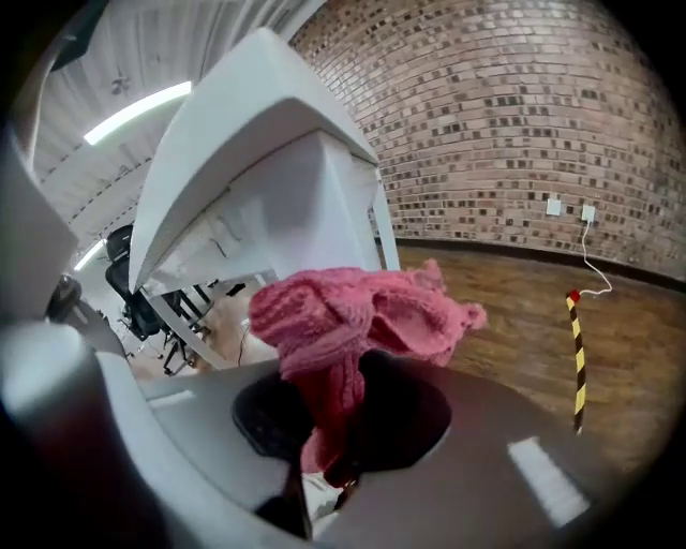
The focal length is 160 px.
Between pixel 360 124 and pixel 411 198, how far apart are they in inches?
28.22

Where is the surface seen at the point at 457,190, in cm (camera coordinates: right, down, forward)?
(73.4, -52.4, 89.4)

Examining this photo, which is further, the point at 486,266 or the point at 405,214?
the point at 405,214

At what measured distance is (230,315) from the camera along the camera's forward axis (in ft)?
4.657

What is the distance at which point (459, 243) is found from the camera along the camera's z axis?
1085mm

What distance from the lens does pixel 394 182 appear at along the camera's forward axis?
1.163 meters

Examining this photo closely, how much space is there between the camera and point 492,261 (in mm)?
891

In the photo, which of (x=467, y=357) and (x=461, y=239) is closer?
(x=467, y=357)

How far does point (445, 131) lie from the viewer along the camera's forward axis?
0.719 metres

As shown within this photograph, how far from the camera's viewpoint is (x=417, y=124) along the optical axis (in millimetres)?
797

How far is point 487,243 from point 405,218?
0.660 meters

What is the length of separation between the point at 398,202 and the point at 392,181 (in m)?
0.171

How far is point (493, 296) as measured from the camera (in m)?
0.690

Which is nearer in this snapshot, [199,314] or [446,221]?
[446,221]

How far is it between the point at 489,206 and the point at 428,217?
1.462 ft

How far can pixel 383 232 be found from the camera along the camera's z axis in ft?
1.846

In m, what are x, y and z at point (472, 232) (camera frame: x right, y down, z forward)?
(0.893, -0.263, 0.972)

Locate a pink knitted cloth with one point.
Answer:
(355,310)
